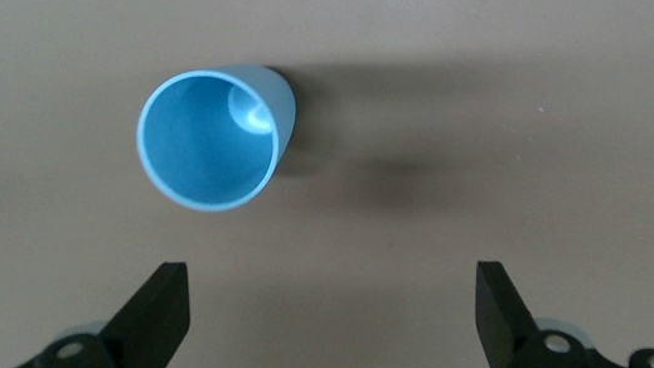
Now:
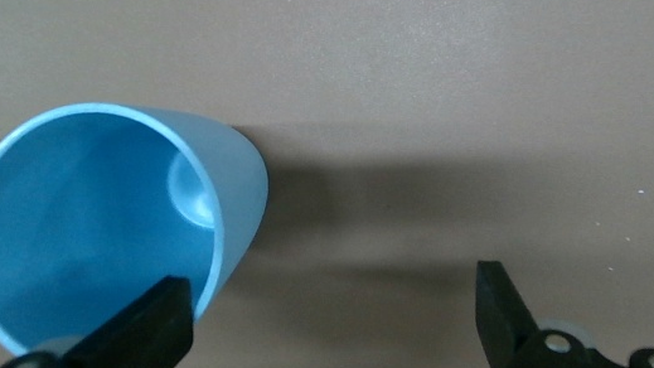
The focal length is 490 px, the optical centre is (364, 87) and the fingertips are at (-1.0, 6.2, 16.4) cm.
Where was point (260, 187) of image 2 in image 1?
[292, 107]
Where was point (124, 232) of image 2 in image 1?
[208, 143]
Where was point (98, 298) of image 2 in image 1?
[218, 180]
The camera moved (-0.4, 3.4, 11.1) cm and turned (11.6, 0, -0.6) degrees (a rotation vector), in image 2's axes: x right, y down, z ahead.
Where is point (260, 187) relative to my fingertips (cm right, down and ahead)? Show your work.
Same point in image 1: (292, 107)
Lens distortion: small
Without the rotation = (292, 107) rotated by (-11.6, 0, 0.6) degrees = (289, 208)
Disparity in x = 289 - 260 = 29 px
Pixels from centre = 289 - 364 = -75 px
Depth = (focal length * move right - pixels from centre * move ahead) / disparity = (490 * (-0.4) - (-75) * 11.1) / 29 = (-196 - (-832.5)) / 29 = 636.5 / 29 = 21.9 cm
Right of the camera = (x - centre x) * depth / focal length = (260 - 364) * 21.9 / 490 = -4.6 cm
Down from the camera = (y - centre y) * depth / focal length = (187 - 87) * 21.9 / 490 = 4.5 cm
Offset = (right, down, depth) - fingertips = (-4.6, 4.5, 21.9) - (-1.0, 6.2, 16.4) = (-3.6, -1.7, 5.5) cm
Between the fingers? no
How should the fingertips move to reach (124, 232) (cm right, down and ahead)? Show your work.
Same point in image 1: (208, 143)
Lens distortion: small
Without the rotation = (208, 143) rotated by (-11.6, 0, 0.6) degrees = (200, 246)
Disparity in x = 200 - 124 = 76 px
Pixels from centre = 200 - 364 = -164 px
Depth = (focal length * move right - pixels from centre * move ahead) / disparity = (490 * (-0.4) - (-164) * 11.1) / 76 = (-196 - (-1820.4)) / 76 = 1624.4 / 76 = 21.4 cm
Right of the camera = (x - centre x) * depth / focal length = (124 - 364) * 21.4 / 490 = -10.5 cm
Down from the camera = (y - centre y) * depth / focal length = (232 - 87) * 21.4 / 490 = 6.3 cm
Offset = (right, down, depth) - fingertips = (-10.5, 6.3, 21.4) - (-1.0, 6.2, 16.4) = (-9.5, 0.1, 5.0) cm
Between the fingers? no
